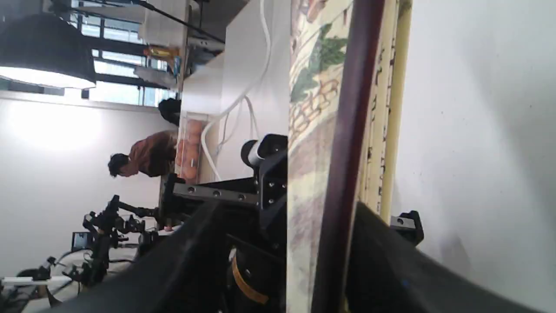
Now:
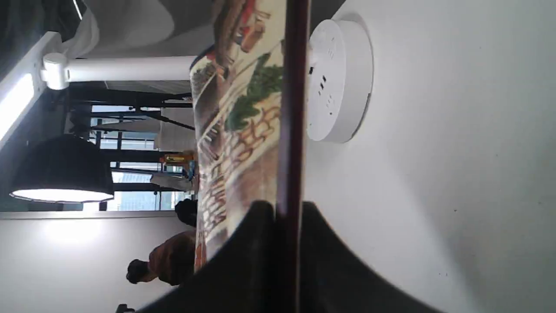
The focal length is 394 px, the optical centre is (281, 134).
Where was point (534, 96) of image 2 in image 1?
out of view
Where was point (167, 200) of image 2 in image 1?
[150, 97]
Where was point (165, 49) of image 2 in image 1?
out of view
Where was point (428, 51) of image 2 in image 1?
out of view
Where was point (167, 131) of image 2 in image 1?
[152, 22]
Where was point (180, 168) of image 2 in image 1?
[164, 64]
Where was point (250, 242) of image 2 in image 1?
on the gripper
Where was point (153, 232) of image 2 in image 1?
[135, 126]
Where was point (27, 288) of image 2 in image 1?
[9, 166]
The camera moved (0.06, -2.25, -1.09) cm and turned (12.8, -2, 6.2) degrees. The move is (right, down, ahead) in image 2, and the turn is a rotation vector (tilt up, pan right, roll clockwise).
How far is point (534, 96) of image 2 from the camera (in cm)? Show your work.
In image 1: out of view, so can't triangulate
Estimated depth ≈ 22.9 cm
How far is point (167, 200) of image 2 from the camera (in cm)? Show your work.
In image 1: (150, 97)
Lens distortion: small
With the camera's turn undone = (150, 97) rotated by (-12.8, 2, -6.2) degrees = (166, 199)
Parallax in x = 166 - 167 = -1 px, too small to triangulate
Estimated depth ≈ 403.0 cm
